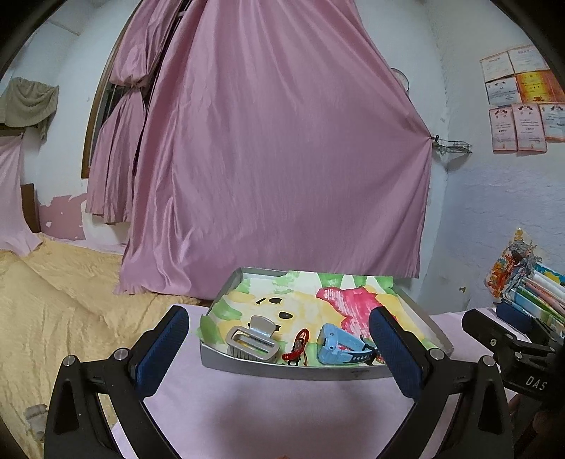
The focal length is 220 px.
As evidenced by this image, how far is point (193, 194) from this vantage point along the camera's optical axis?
2.935ft

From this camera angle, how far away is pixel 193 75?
759mm

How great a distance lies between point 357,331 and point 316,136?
0.929m

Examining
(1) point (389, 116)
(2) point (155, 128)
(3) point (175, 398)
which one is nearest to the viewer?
(3) point (175, 398)

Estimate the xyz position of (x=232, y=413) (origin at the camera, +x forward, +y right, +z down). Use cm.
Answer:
(16.1, -4.6, 16.2)

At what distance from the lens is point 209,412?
157 millimetres

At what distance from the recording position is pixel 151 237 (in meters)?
0.847

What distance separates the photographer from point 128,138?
99.8 centimetres

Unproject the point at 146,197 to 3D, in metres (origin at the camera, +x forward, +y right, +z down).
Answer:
(0.867, -0.625, -0.229)

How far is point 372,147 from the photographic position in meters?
0.972

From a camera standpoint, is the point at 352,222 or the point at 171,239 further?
the point at 352,222

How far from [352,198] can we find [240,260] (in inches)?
24.64

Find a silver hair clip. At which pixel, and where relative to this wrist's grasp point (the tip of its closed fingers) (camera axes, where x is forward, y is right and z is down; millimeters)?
[253, 340], offset (115, -32, 80)

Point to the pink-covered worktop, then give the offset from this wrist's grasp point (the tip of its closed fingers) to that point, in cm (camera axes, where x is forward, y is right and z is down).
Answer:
(283, 406), offset (4.8, 0.4, 12.9)

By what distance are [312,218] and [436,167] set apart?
0.961m

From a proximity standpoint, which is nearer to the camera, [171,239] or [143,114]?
[171,239]

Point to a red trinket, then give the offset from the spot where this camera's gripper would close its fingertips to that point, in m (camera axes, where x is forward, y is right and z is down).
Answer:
[298, 347], offset (0.121, 0.025, 0.093)

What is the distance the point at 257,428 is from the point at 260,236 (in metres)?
0.892

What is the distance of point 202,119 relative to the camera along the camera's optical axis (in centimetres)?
83.8

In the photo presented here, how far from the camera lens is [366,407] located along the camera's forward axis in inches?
6.89
